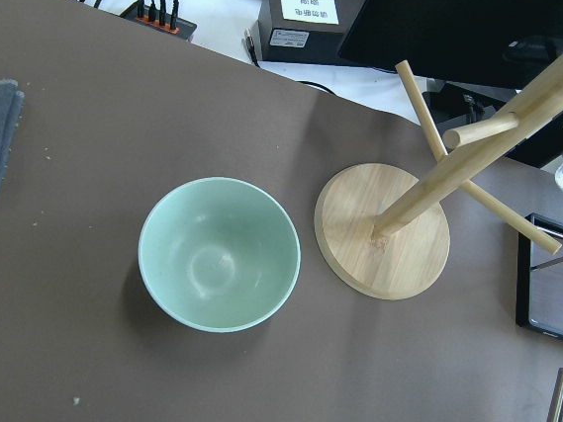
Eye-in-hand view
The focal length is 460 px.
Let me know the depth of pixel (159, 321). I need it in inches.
15.9 in
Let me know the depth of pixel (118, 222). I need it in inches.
16.8 in
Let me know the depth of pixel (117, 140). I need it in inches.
18.0 in
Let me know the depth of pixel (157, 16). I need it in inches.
24.1 in
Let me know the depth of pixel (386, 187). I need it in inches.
19.6 in
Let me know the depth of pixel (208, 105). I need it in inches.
19.6 in
